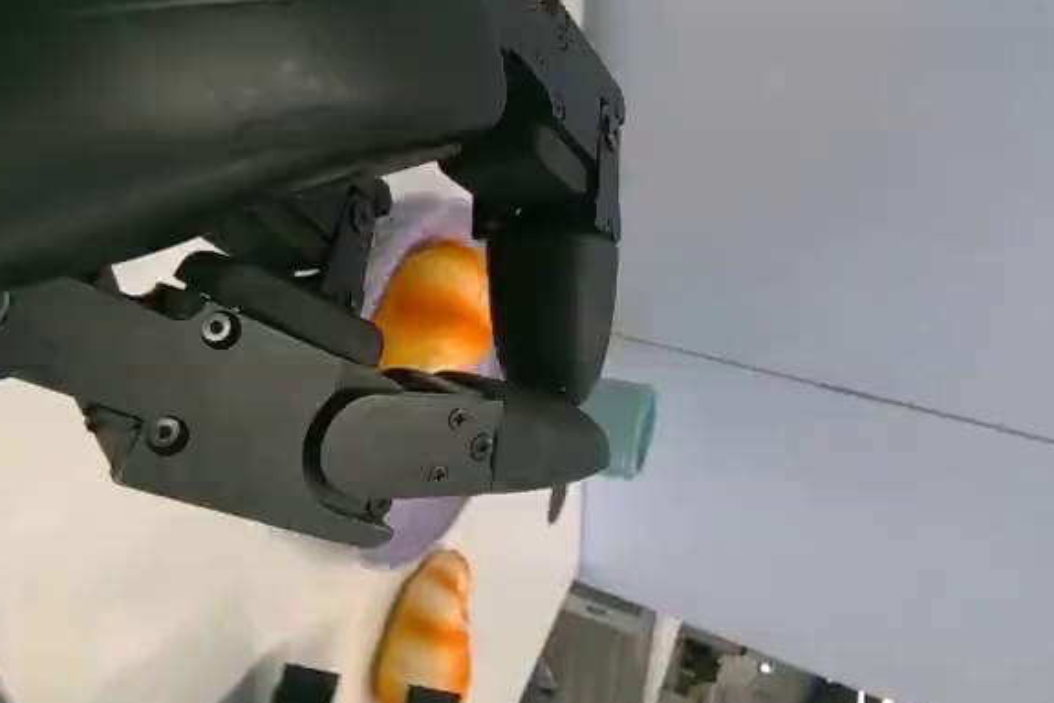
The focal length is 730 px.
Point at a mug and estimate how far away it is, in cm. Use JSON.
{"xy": [623, 427], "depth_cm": 57.0}
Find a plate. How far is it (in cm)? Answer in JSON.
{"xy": [421, 531], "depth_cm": 42.3}
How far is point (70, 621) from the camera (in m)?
0.233
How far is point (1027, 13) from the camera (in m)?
0.423
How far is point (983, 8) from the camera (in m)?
0.433
